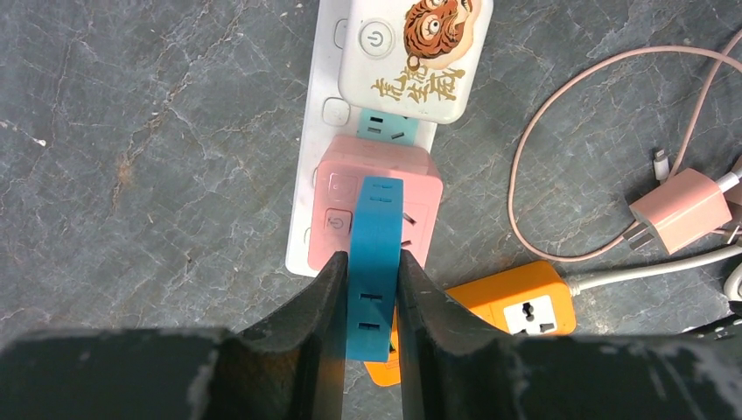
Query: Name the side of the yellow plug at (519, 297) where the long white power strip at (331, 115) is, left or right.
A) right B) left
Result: B)
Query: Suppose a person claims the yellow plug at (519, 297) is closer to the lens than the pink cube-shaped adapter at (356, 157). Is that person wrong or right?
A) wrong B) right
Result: A)
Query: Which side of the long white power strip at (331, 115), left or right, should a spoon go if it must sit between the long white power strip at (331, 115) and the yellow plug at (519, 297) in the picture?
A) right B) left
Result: A)
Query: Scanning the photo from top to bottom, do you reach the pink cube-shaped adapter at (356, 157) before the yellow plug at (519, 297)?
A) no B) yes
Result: B)
